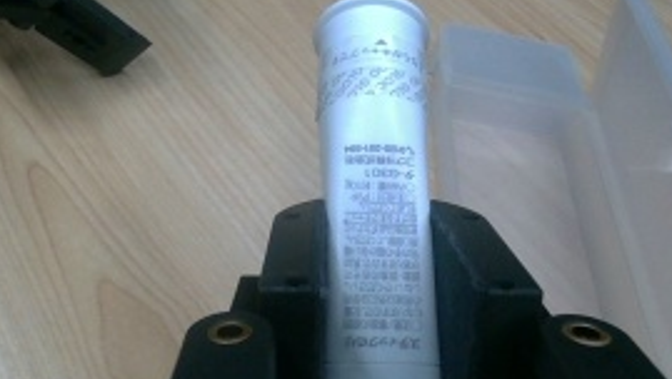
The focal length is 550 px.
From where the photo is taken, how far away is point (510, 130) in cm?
27.9

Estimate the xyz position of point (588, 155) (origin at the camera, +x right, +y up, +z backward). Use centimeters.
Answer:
(11.7, 1.5, -25.7)

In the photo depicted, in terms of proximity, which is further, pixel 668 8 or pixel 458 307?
pixel 668 8

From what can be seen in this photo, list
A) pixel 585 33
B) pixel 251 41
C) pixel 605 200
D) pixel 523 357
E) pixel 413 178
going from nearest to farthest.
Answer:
pixel 523 357 < pixel 413 178 < pixel 605 200 < pixel 251 41 < pixel 585 33

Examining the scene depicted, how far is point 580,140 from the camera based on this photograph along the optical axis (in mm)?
264

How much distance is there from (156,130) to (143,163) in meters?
0.02

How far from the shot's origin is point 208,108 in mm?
243

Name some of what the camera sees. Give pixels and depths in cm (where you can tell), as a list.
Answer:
- white tube (373, 175): 10.2 cm
- open clear plastic case (655, 198)

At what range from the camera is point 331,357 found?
0.09 metres

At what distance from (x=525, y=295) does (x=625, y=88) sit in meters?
0.17

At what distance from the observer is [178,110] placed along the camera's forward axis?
0.24 m

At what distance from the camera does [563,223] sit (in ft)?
0.81

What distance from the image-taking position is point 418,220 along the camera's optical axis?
0.10 m

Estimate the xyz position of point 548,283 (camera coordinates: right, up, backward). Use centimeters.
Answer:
(8.8, -3.9, -22.6)

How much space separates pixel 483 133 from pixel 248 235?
133mm

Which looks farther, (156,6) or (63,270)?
(156,6)

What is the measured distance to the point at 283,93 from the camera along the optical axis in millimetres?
259

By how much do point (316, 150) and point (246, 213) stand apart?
0.154 ft
